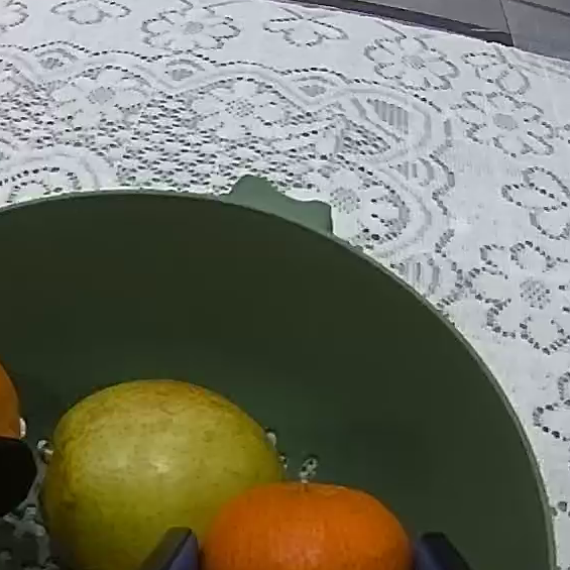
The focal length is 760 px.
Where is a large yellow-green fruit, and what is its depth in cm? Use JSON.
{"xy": [157, 470], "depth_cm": 18.1}
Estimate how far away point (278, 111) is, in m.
0.39
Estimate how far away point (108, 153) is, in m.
0.35
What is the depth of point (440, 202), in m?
0.36
